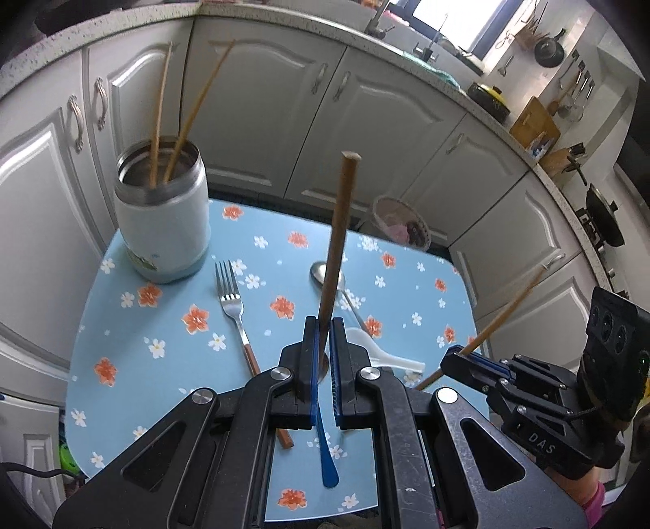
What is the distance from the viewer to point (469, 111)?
2.032ft

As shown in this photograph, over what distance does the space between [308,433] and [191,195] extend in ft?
0.823

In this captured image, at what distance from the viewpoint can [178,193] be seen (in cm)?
17.1

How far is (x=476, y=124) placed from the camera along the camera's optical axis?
66.2 cm

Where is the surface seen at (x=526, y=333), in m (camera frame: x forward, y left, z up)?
(0.725, -0.822, -0.267)

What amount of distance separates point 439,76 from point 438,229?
2.549 ft

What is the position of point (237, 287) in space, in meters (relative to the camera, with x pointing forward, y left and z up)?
(0.271, 0.094, -0.024)

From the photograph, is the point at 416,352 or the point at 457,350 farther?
the point at 416,352

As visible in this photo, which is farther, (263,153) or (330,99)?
(263,153)

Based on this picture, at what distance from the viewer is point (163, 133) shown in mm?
578

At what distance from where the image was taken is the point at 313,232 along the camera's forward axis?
1.184 ft

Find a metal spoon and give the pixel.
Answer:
[318,271]

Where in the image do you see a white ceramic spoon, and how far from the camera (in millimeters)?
(386, 358), 294 millimeters

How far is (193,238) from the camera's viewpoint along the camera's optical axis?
222mm

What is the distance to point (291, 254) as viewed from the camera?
0.327m

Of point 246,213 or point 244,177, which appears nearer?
point 246,213

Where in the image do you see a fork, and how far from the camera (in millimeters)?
(234, 301), 261 millimeters

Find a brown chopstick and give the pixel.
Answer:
(339, 228)

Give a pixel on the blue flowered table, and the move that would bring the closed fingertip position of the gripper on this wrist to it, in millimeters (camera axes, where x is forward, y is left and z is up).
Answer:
[163, 366], offset (67, 156, -65)

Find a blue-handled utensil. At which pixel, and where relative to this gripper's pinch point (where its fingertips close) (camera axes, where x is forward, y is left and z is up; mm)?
(327,456), offset (75, -7, -163)

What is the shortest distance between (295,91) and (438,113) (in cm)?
47.3

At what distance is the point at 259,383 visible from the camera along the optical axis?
2.93 inches

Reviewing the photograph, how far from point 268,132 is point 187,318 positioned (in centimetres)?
72.1
